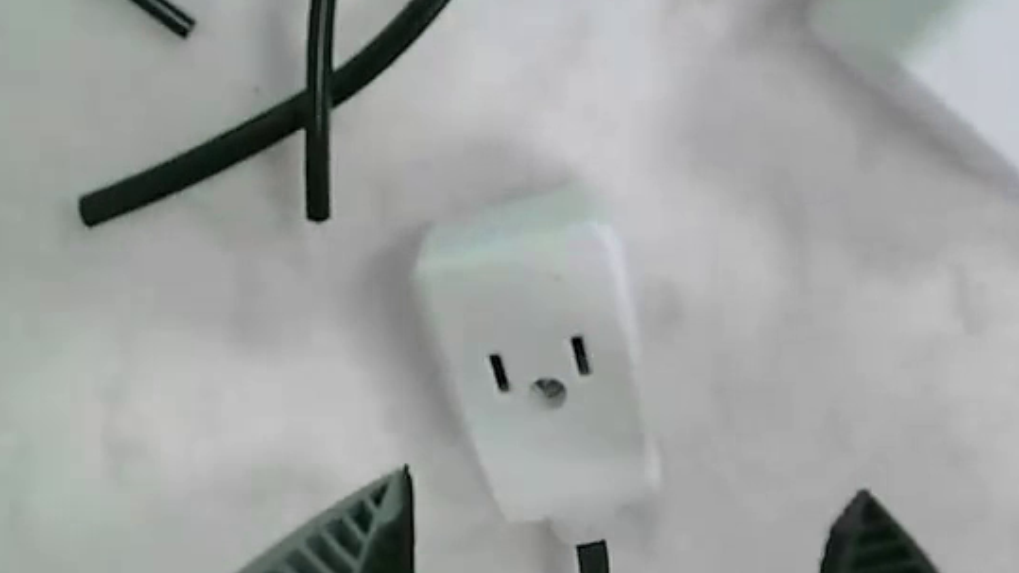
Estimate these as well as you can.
1. How wide does the white outlet socket at pixel x=524, y=290 measure?
2.9cm
2. What's the distance to the white outlet socket at pixel x=524, y=290 from the camera position?
12.2cm
